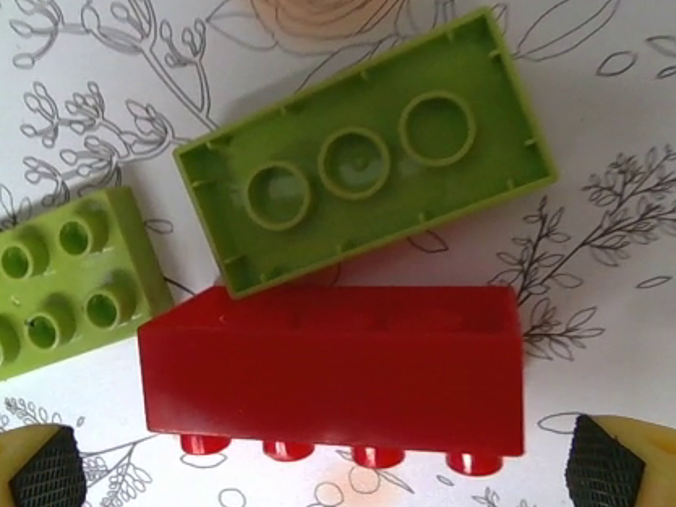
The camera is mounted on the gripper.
The forward distance from the fingertips along the tool axis to the lime brick at 362,151 is 4.1 centimetres.
The forward distance from the fingertips along the tool axis to the red brick at 339,371 is 1.0 centimetres.
The up/down offset of the red brick at 339,371 from the tool axis, in the gripper frame, is 0.6 centimetres up.
Pointing the fingers straight at the lime brick at 362,151 calls for a shift of 0.7 centimetres to the right and 3.2 centimetres up.
